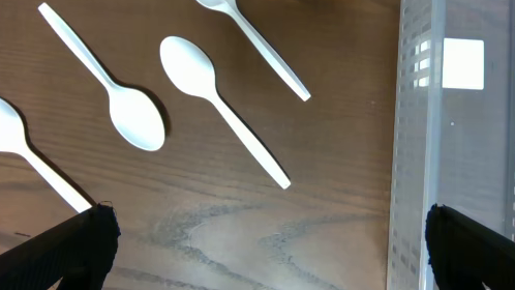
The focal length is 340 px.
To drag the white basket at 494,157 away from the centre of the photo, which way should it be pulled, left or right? right
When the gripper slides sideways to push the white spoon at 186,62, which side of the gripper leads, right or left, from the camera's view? left
